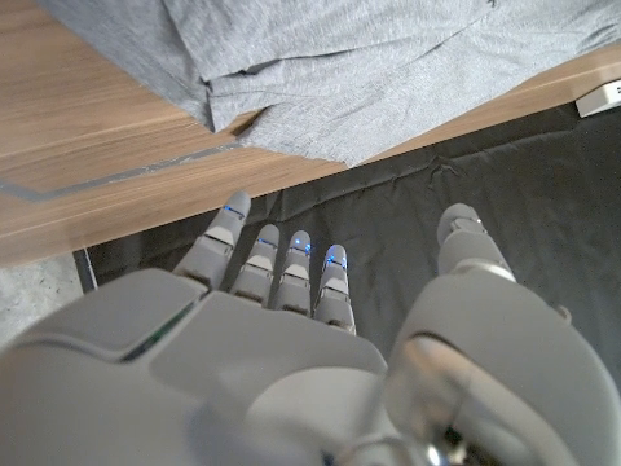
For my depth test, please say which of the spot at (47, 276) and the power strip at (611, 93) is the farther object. the power strip at (611, 93)
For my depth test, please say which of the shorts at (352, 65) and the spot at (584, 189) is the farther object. the spot at (584, 189)
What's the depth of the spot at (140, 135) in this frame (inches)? 10.7 inches
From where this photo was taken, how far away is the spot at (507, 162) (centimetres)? 68.9 centimetres
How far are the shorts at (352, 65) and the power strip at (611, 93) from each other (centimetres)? 86.8 centimetres
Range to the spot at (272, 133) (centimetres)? 32.2 centimetres
